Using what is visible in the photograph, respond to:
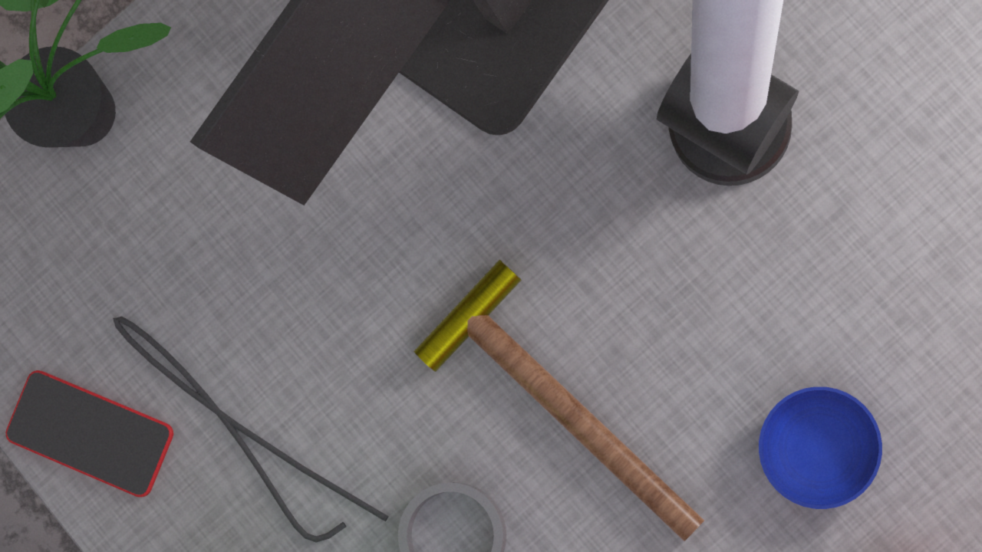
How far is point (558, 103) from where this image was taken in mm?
1815

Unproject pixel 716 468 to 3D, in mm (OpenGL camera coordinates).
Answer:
(194, -166, -1766)

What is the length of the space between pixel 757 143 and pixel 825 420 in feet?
0.86

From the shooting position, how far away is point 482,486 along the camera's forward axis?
1.79 metres

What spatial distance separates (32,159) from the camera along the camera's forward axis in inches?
73.98

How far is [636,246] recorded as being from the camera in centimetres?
179.4

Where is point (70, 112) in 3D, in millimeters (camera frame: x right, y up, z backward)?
(-367, 143, -1793)

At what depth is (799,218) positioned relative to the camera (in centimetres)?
177.6

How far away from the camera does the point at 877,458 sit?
1.72 m

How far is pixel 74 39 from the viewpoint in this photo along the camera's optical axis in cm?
264.1

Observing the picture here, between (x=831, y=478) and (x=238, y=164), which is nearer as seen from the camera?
(x=238, y=164)

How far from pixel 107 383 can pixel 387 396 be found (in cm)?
25.7

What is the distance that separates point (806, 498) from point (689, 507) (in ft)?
0.33

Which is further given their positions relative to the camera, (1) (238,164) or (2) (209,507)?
(2) (209,507)

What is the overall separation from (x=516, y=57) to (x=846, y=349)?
0.39 metres

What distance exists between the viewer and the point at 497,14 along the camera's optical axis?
1742 millimetres

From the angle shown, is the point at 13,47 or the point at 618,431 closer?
the point at 618,431
